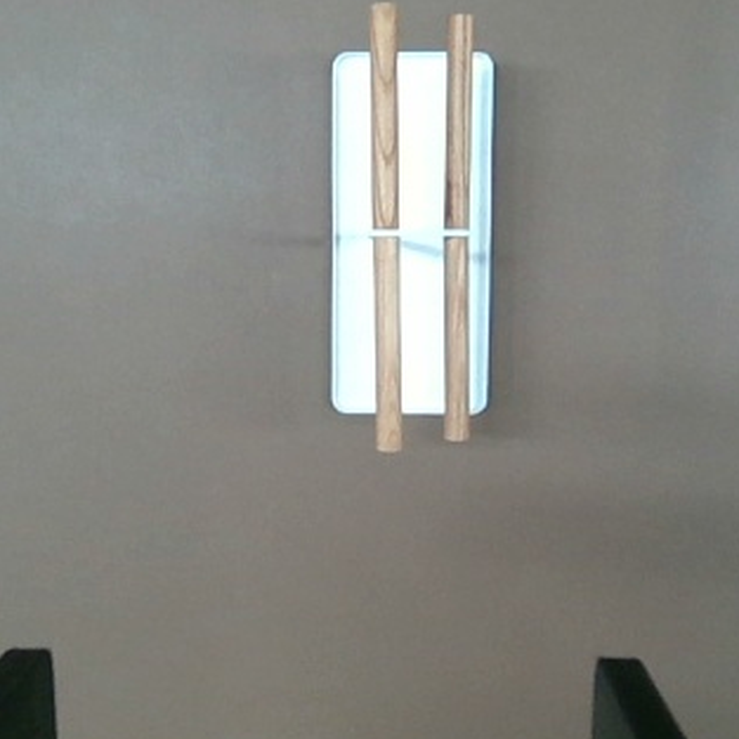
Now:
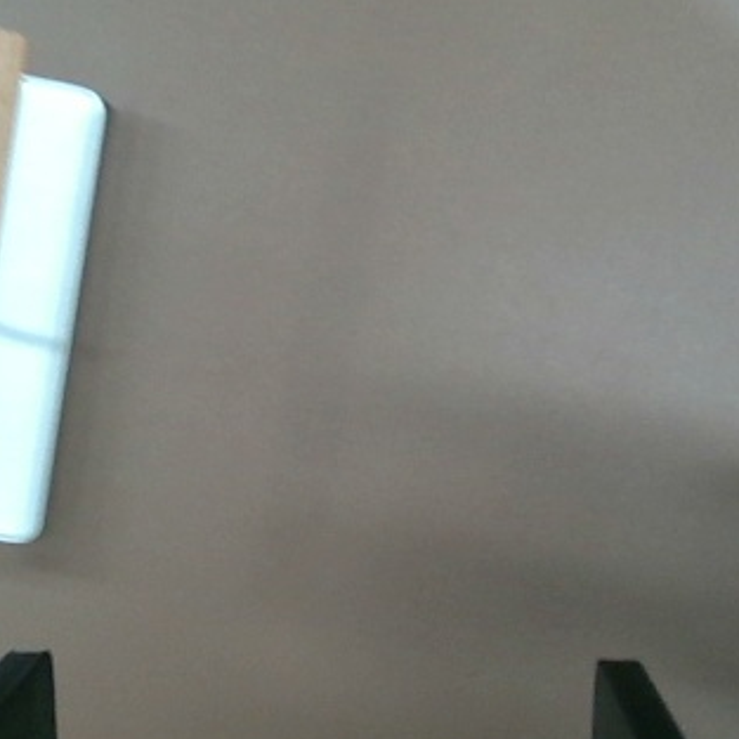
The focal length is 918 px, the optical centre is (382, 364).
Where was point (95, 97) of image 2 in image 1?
[487, 58]
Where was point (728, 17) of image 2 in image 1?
out of view
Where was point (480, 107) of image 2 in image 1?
out of view
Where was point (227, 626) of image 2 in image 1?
[640, 464]
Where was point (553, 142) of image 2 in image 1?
out of view
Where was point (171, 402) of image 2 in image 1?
[573, 289]
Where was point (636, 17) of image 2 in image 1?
out of view
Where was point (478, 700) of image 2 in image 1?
out of view
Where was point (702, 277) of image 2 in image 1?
out of view
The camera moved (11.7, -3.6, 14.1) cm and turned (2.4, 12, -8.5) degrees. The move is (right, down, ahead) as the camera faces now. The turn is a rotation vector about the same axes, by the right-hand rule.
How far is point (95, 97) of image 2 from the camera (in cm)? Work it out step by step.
In image 1: (487, 58)
Lens distortion: small
Without the rotation = (487, 58) rotated by (-2.4, -12, 8.5) degrees = (335, 106)
Disparity in x = 335 - 95 = 240 px
Pixels from centre = 335 - 382 = -47 px
Depth = (focal length * move right - pixels from centre * move ahead) / disparity = (918 * 11.7 - (-47) * 14.1) / 240 = (10740.6 - (-662.7)) / 240 = 11403.3 / 240 = 47.5 cm
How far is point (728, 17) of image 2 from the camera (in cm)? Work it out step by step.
In image 1: out of view, so can't triangulate
Depth ~ 53.8 cm
